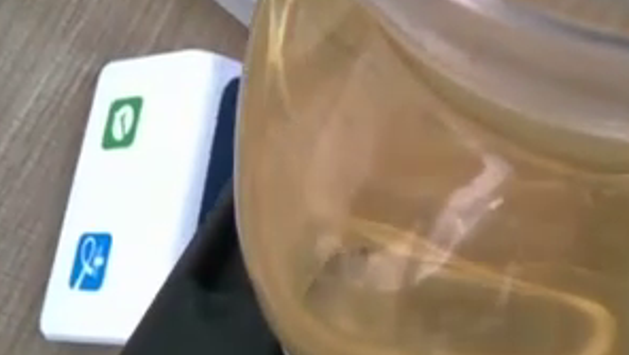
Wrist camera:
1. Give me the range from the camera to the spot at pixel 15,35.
24.9 cm
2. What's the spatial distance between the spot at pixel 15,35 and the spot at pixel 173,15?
6.1 cm
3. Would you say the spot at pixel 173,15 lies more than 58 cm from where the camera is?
no
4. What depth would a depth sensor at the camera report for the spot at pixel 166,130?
23.8 cm
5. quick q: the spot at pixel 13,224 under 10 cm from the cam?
no
